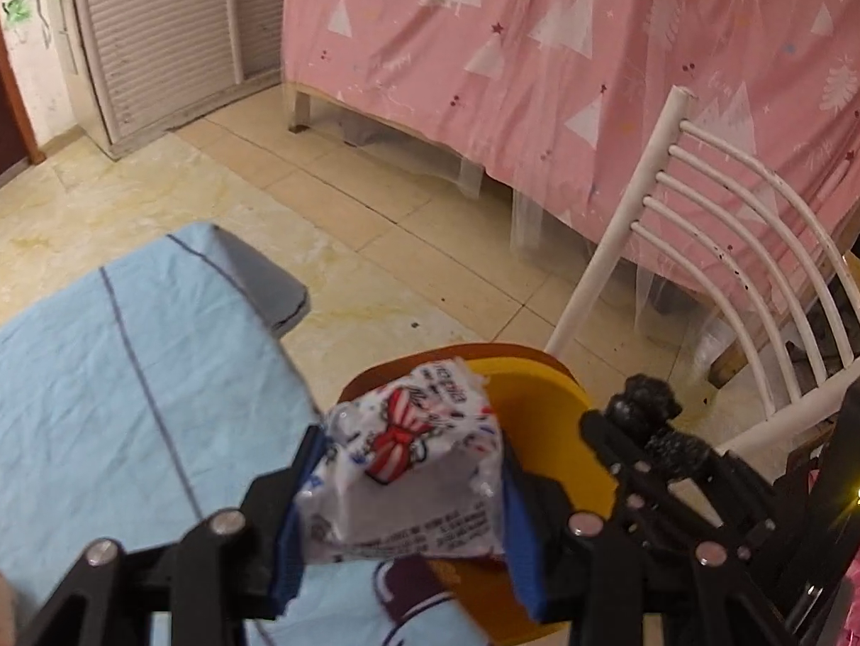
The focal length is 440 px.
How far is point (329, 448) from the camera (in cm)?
9.9
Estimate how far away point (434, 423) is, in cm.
10.0
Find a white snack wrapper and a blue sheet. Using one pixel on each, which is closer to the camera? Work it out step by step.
White snack wrapper: at (408, 471), depth ≈ 9.0 cm
Blue sheet: at (125, 410), depth ≈ 19.5 cm
Depths: 9.0 < 19.5
Closer to the camera: white snack wrapper
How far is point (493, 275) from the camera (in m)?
1.31
